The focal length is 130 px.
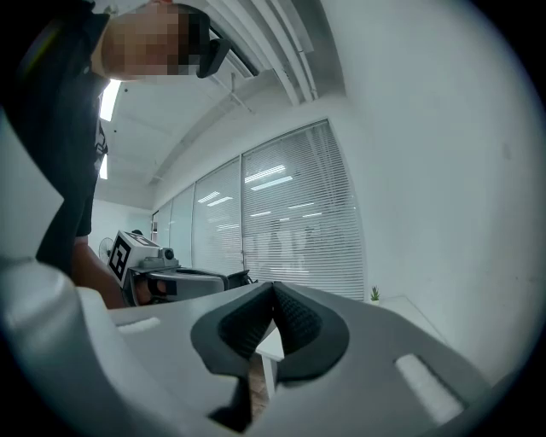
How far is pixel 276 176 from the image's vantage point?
1.306 m

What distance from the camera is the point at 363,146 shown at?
3.036 ft

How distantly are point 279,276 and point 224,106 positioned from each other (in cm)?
277.3

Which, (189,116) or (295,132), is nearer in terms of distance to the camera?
(295,132)

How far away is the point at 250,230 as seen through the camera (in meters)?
1.356

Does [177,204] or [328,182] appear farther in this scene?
[177,204]

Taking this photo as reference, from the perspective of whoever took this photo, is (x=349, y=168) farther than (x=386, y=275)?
Yes

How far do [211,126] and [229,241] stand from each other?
92.45 inches

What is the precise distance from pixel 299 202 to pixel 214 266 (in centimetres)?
133.2

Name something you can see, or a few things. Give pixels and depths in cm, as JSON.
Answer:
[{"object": "tiny plant", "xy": [374, 293], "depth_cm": 68.1}]

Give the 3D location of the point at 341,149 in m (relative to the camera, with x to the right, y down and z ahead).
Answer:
(0.623, -0.612, 1.022)

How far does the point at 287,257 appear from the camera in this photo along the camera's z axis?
1.139 metres

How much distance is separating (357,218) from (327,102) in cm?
133.4

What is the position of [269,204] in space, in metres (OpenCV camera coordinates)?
(-0.044, -0.125, 1.299)

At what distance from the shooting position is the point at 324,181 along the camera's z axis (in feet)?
3.543

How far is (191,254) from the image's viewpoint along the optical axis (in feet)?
5.982

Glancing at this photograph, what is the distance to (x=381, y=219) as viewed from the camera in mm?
811

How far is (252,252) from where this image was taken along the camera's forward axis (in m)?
1.312
